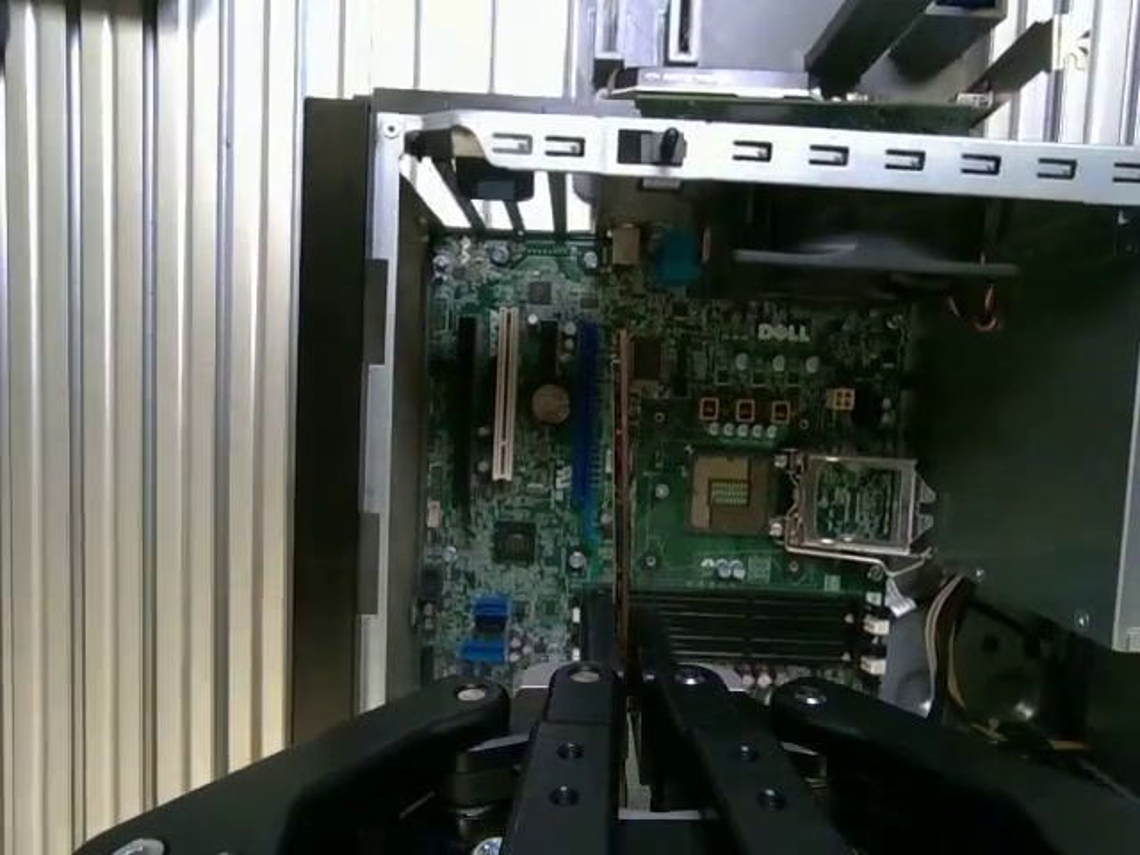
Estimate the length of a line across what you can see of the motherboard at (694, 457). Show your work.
Physical size ≈ 24.0 cm
Endpoints: (428, 454), (913, 461)
Size in the image = √((913 - 428)² + (461 - 454)²) = 485 px
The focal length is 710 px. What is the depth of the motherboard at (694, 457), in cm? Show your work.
Distance from the camera = focal length · physical size / size in the image = 710 · 24.0 / 485 = 35.1 cm
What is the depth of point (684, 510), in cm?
36.4
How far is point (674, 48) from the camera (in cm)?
34.3
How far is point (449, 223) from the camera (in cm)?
34.6
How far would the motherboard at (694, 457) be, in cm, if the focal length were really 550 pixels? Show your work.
Distance from the camera = focal length · physical size / size in the image = 550 · 24.0 / 485 = 27.2 cm
